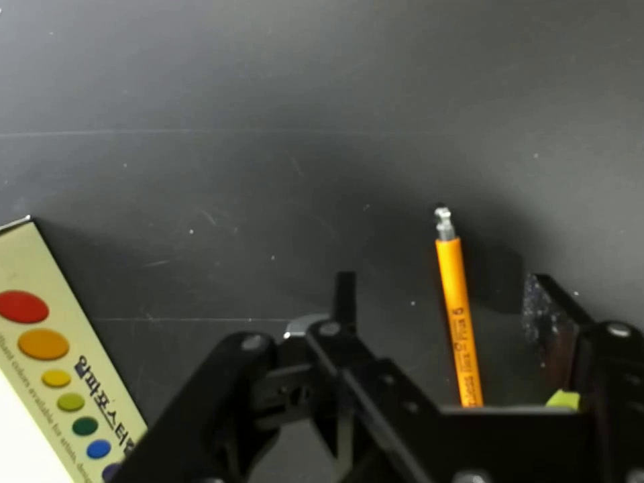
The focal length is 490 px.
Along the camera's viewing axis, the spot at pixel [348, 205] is 167 millimeters out.
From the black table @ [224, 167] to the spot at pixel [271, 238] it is 29 millimeters.
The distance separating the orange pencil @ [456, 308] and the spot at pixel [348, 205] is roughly 52 millimeters.
